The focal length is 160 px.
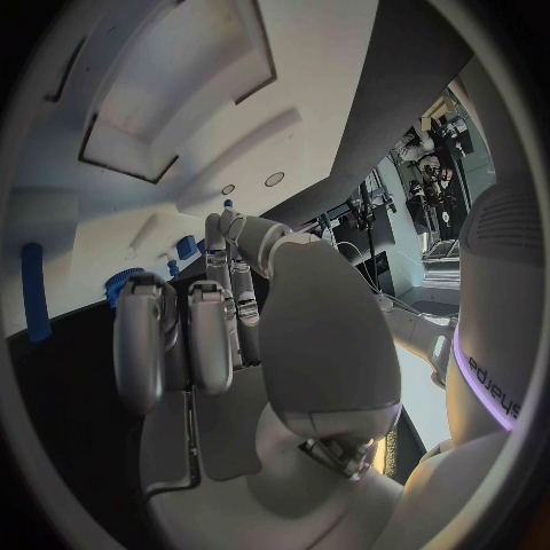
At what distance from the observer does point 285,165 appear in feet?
0.425

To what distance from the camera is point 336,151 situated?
0.489 ft

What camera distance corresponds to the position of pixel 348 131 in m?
0.129

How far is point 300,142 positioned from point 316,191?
20.2cm

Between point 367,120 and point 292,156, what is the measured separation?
0.098m

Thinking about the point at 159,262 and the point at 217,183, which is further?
the point at 159,262

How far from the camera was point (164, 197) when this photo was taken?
0.093 m

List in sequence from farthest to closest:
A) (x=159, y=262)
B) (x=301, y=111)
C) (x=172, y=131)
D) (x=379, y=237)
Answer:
(x=379, y=237) > (x=159, y=262) > (x=301, y=111) > (x=172, y=131)

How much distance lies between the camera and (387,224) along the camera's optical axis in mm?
1143

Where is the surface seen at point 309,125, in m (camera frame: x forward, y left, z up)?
(0.096, -0.031, 0.092)

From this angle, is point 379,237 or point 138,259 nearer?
point 138,259

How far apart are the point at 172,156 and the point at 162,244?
0.394 feet

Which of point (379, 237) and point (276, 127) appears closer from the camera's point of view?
point (276, 127)

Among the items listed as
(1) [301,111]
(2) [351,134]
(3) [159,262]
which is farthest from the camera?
(3) [159,262]

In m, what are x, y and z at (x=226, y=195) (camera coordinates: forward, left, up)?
(0.129, 0.040, 0.057)

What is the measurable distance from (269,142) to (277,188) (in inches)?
3.26

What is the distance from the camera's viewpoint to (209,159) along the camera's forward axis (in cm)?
8.7

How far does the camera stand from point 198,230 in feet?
0.548

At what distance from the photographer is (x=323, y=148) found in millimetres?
134

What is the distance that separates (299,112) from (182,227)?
133 millimetres

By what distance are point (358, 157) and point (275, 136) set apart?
7.71 inches

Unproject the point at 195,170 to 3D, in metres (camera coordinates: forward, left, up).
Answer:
(0.089, 0.051, 0.056)

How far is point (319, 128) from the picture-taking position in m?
0.104
